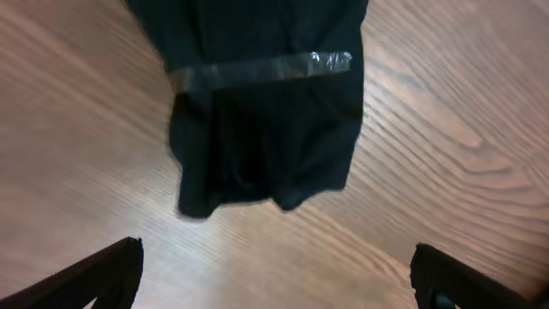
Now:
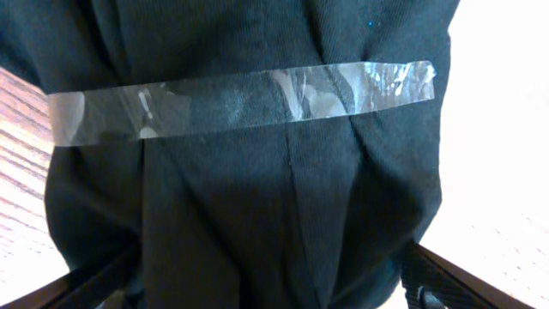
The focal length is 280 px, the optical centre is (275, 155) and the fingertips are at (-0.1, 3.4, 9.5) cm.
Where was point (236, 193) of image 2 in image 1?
[257, 112]
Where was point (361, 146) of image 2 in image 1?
[312, 91]
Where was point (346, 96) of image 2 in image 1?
[304, 69]
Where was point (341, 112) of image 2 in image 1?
[302, 76]
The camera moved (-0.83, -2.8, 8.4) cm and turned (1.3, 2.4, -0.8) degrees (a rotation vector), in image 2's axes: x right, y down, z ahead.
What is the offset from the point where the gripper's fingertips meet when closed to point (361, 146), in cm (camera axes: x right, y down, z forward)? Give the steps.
In image 1: (312, 91)
Lens distortion: small
Without the rotation = (312, 91) rotated by (-1.3, -2.4, 0.8) degrees = (301, 98)
Shift in x = 301 - 361 = -60 px
Pixels from centre = 301 - 275 = 26 px
Depth = (focal length * move right - pixels from centre * move ahead) / shift = (280 * (-0.83) - 26 * 8.4) / (-60) = (-232.4 - 218.4) / (-60) = -450.8 / (-60) = 7.5 cm
Right of the camera = (x - centre x) * depth / focal length = (361 - 275) * 7.5 / 280 = 2.3 cm
Down from the camera = (y - centre y) * depth / focal length = (146 - 155) * 7.5 / 280 = -0.2 cm
Offset = (right, down, depth) - fingertips = (2.3, -0.2, 7.5) - (-0.1, 3.4, 9.5) = (2.4, -3.6, -2.0) cm
Is that point where the fingertips would close? no
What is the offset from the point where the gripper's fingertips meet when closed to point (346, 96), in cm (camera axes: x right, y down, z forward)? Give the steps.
In image 1: (304, 69)
Lens distortion: small
Without the rotation = (304, 69) rotated by (-1.3, -2.4, 0.8) degrees = (293, 77)
Shift in x = 293 - 346 = -53 px
Pixels from centre = 293 - 275 = 18 px
Depth = (focal length * move right - pixels from centre * move ahead) / shift = (280 * (-0.83) - 18 * 8.4) / (-53) = (-232.4 - 151.2) / (-53) = -383.6 / (-53) = 7.2 cm
Right of the camera = (x - centre x) * depth / focal length = (346 - 275) * 7.2 / 280 = 1.8 cm
Down from the camera = (y - centre y) * depth / focal length = (96 - 155) * 7.2 / 280 = -1.5 cm
Offset = (right, down, depth) - fingertips = (1.8, -1.5, 7.2) - (-0.1, 3.4, 9.5) = (1.9, -4.9, -2.3) cm
Is that point where the fingertips would close? no
